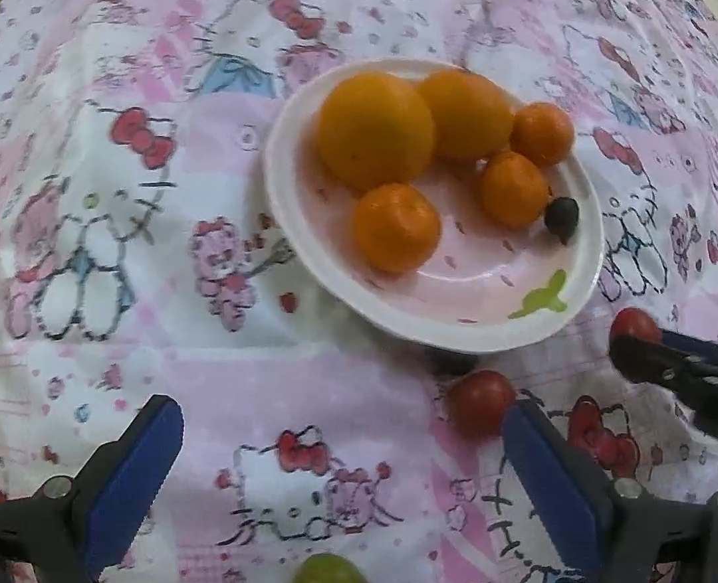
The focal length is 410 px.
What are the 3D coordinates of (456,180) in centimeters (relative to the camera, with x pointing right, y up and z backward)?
(5.9, 6.7, -23.7)

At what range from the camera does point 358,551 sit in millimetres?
155

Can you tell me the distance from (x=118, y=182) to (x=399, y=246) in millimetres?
142

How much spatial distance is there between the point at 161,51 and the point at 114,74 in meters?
0.040

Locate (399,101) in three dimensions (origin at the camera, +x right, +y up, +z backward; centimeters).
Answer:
(2.0, 9.1, -18.1)

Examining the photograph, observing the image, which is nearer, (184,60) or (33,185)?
(33,185)

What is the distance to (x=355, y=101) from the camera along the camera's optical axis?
179 millimetres

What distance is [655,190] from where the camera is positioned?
244 millimetres

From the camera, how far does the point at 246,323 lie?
0.589ft

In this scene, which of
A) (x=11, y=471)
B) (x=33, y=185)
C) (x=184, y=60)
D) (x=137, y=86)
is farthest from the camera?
(x=184, y=60)

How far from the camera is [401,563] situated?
15.4cm

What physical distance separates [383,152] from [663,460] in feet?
0.777

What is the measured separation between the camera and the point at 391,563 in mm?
154

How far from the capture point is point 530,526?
0.168m

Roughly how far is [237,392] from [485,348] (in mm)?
110

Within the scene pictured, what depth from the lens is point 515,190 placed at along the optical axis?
208 millimetres

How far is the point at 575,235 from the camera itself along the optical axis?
22.1cm

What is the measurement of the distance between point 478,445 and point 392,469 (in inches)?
1.77

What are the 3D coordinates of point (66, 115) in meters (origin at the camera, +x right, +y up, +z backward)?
(-0.173, 0.106, -0.182)

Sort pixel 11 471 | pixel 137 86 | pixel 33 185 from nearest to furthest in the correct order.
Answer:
pixel 11 471 < pixel 33 185 < pixel 137 86

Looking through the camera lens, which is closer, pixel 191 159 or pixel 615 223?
pixel 191 159

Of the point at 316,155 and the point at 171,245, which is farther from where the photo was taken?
the point at 316,155

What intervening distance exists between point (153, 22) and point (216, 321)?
23.5cm
